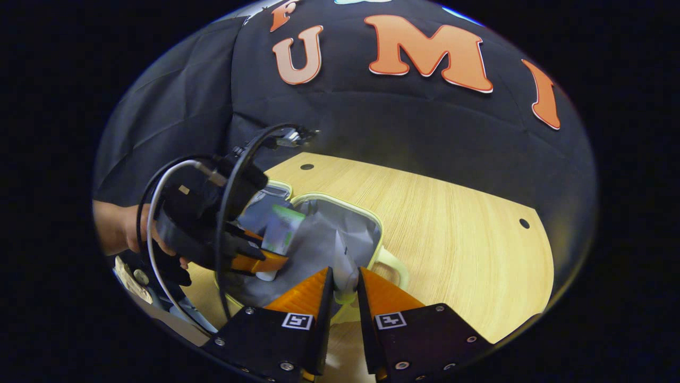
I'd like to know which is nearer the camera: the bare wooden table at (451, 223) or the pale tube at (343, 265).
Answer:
pale tube
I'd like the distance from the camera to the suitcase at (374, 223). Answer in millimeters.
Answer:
319
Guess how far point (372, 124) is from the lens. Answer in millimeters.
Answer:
518
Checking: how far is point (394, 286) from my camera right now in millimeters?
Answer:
101
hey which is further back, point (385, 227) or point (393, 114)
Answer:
point (393, 114)
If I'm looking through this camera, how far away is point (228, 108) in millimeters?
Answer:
615
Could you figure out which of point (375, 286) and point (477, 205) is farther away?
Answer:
point (477, 205)
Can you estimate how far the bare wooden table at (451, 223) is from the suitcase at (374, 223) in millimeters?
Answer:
232
